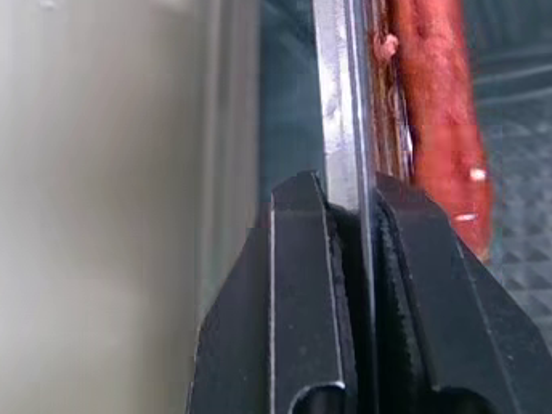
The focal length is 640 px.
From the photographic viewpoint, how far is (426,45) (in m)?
0.121

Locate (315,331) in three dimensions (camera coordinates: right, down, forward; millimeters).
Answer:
(4, 12, 63)

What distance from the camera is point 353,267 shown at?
0.075 metres

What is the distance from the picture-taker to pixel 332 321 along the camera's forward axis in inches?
2.51

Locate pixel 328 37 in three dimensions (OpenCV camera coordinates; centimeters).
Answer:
(0.7, -2.3, 8.3)

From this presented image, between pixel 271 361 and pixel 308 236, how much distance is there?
0.016m

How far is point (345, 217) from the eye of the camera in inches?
2.99

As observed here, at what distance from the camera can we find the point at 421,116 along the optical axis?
11.9 cm

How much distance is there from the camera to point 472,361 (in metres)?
0.061

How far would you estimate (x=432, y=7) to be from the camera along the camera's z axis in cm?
12.4

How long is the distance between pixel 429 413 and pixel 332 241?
0.83 inches

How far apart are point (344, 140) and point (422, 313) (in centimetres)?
2.4

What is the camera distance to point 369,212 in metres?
0.076

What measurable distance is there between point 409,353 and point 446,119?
2.59 inches

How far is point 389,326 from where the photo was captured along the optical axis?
6.9 cm

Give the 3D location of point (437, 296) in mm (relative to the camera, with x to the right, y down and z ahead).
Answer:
(16, 9, 66)
